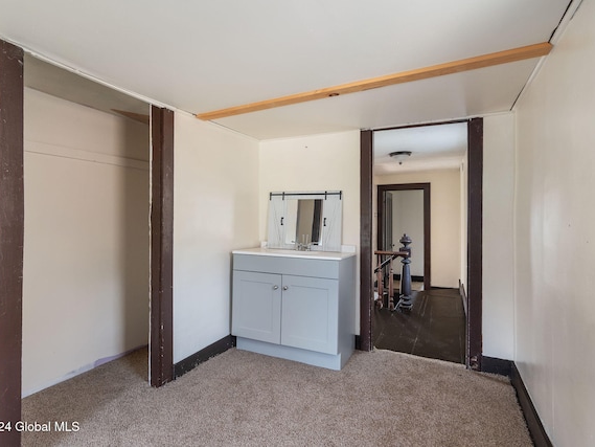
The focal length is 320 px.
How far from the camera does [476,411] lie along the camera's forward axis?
6.41ft

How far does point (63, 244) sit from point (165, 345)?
1085mm

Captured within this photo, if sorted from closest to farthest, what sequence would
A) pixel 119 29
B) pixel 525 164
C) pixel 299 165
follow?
pixel 119 29
pixel 525 164
pixel 299 165

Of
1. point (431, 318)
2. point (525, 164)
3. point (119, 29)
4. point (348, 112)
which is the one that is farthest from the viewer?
point (431, 318)

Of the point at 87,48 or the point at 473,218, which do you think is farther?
the point at 473,218

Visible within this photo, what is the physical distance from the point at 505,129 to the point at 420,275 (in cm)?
460

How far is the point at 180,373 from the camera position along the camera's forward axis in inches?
96.9

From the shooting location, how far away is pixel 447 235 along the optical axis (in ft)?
18.0

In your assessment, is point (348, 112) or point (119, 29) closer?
point (119, 29)

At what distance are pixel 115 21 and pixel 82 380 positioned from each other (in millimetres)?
2437

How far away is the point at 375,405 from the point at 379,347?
1032 millimetres

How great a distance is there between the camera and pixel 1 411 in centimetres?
150

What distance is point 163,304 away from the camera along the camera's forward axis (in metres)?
2.33

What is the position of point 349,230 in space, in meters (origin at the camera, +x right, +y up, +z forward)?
(0.50, -0.07, 2.97)

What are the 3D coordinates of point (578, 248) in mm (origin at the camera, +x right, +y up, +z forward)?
(1062, -95, 1162)

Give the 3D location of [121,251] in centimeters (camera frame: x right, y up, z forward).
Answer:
(-155, -25, 286)

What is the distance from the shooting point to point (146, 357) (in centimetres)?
283

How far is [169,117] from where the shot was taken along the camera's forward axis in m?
2.39

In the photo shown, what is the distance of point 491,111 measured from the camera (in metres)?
2.38

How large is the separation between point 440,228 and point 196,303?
14.6 ft

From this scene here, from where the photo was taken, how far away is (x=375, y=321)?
3818mm

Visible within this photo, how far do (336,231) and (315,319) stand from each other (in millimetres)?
844

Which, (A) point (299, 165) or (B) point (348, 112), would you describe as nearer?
(B) point (348, 112)
